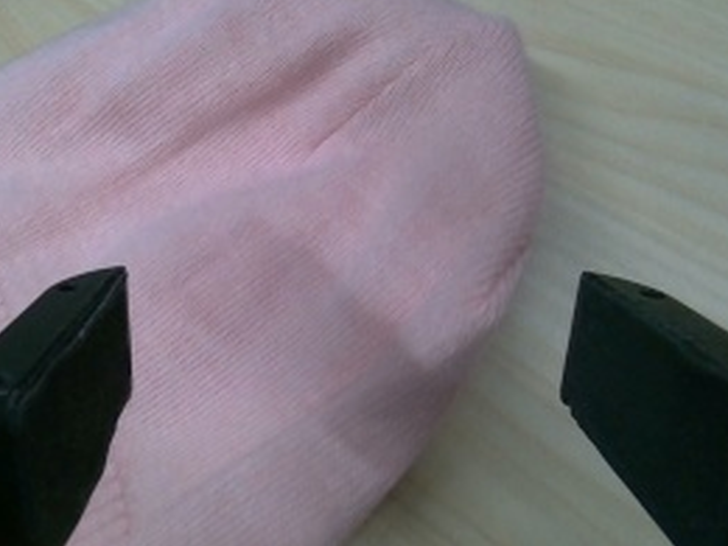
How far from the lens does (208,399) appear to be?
0.525 feet

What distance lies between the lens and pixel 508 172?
0.487 ft

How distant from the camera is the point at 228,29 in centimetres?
16.6

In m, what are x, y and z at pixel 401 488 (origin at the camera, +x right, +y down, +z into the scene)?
(0.010, 0.058, 0.169)

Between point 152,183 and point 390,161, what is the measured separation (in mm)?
73

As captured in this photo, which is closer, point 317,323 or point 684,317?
point 684,317

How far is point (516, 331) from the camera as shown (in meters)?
0.18

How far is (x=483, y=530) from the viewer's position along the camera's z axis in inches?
6.46

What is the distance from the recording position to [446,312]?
140mm

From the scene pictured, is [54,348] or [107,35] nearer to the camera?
[54,348]

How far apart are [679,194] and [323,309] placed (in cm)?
10.9

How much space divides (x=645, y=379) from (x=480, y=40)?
0.349ft

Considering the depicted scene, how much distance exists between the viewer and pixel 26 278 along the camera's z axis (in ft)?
0.55

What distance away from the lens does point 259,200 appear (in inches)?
6.54

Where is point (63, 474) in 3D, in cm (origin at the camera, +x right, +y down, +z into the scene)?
(-3.6, 2.4, 6.9)

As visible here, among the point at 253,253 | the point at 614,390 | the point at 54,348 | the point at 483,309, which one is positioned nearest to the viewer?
the point at 54,348

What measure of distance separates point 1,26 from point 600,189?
232 mm

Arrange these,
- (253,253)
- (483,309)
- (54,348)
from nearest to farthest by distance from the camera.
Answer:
(54,348) → (483,309) → (253,253)

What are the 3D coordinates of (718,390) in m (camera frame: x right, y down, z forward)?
(0.039, 0.013, 0.073)

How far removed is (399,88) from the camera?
0.536ft

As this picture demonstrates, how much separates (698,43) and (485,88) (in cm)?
8.5

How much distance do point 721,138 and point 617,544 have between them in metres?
0.12

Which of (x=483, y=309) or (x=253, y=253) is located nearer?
(x=483, y=309)
